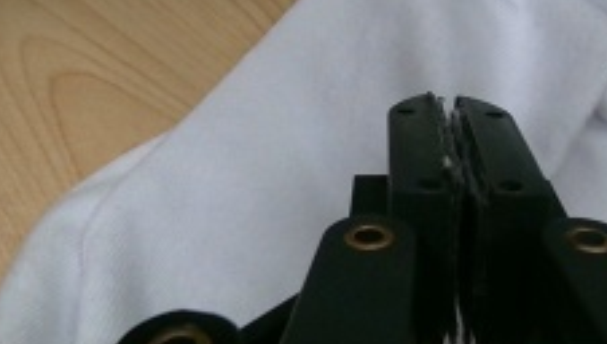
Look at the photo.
Give me the depth of the point at 331,79. [centimetres] Just the number. 13.2
Which one is less deep in the scene, the point at 175,22 or the point at 320,103? point at 320,103
Distance from camera to the smooth fabric @ 474,6: does it exceed 20 centimetres? Return a boolean. false
Tell me the distance from the viewpoint to the point at 503,49. [centimetres] Just the number. 13.5
does the point at 253,81 exceed 6 centimetres in distance from the camera
Return a boolean. true
Could you estimate how far the point at 291,133 is from the camera (centimetres)? Just the number. 12.3
Has the point at 253,307 got more than 4 centimetres of space between it and the camera? Return a boolean. true
